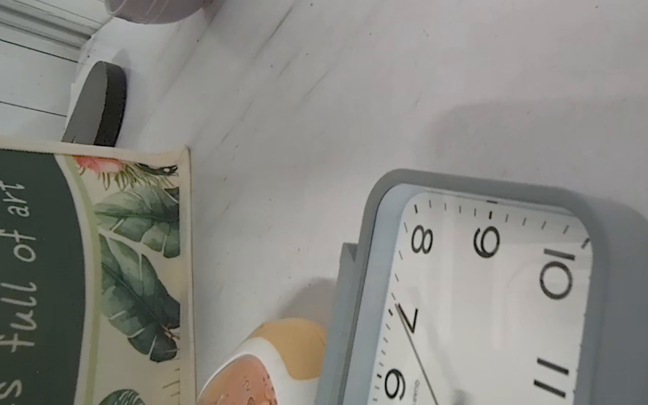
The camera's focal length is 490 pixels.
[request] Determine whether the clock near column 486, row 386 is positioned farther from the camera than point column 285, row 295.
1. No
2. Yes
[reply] 1
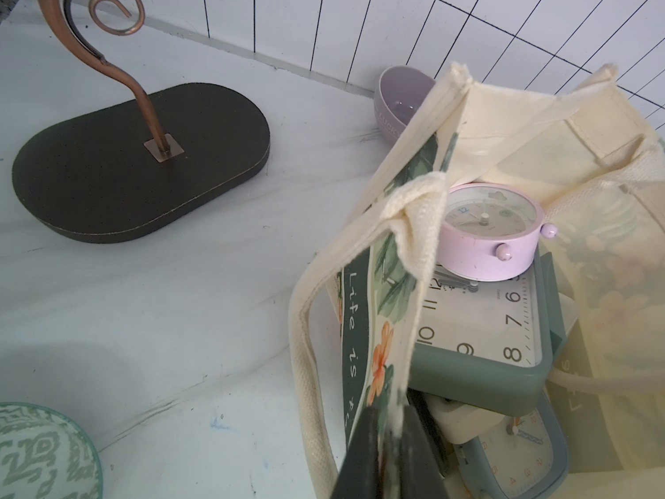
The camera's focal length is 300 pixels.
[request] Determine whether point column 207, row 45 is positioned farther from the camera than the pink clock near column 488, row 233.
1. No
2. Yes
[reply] 2
